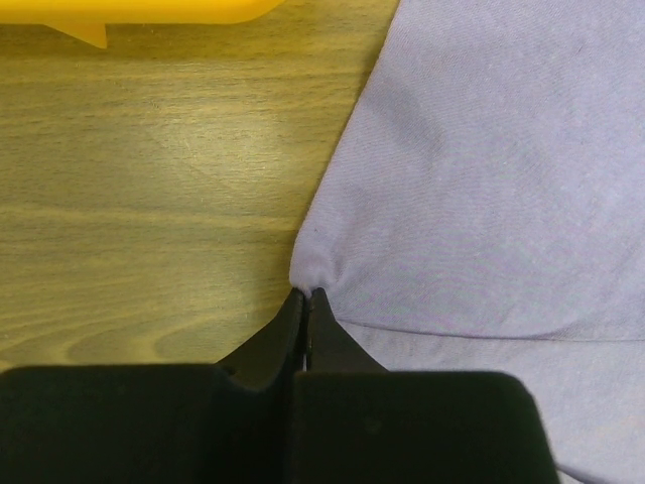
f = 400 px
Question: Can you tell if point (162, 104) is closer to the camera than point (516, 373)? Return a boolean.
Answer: True

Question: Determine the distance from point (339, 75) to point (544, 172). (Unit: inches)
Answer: 3.2 inches

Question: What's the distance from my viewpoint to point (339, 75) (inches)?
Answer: 5.2 inches

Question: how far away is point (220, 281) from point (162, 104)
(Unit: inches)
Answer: 2.6 inches

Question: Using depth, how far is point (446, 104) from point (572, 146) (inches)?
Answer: 1.9 inches

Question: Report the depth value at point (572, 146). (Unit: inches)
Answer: 5.5 inches

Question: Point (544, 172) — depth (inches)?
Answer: 5.6 inches

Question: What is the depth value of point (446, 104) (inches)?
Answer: 5.3 inches

